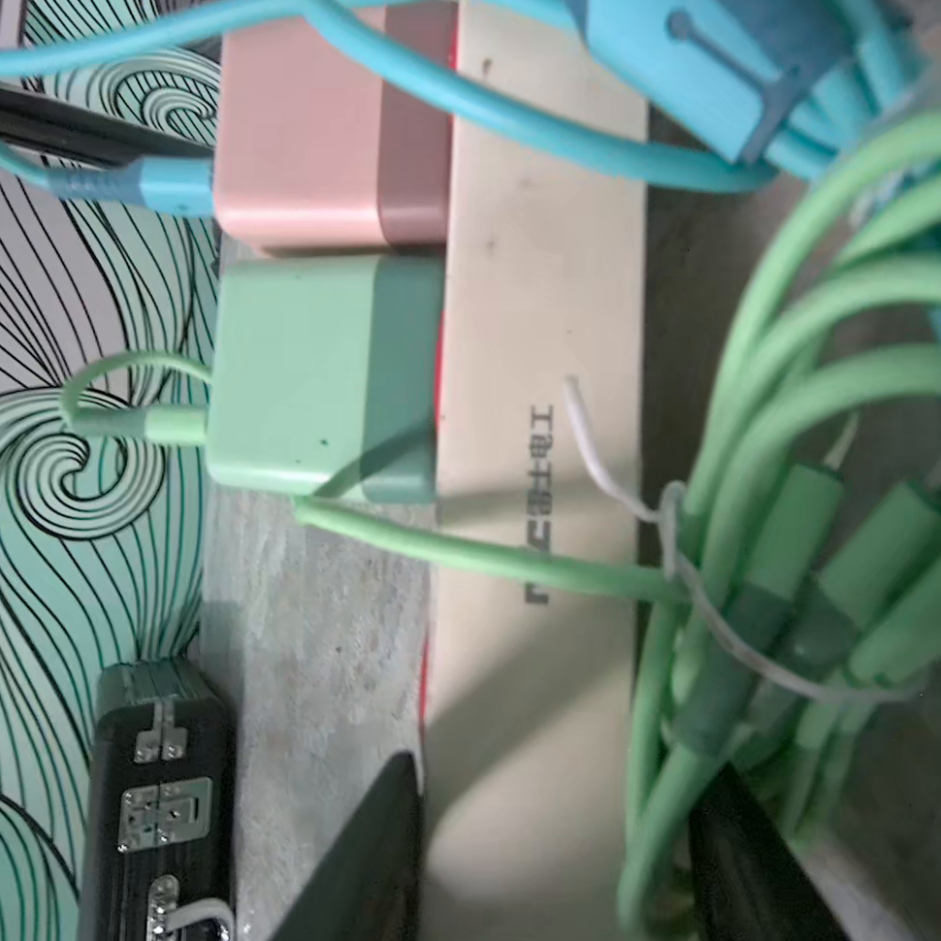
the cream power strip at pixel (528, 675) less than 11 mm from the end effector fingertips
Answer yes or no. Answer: no
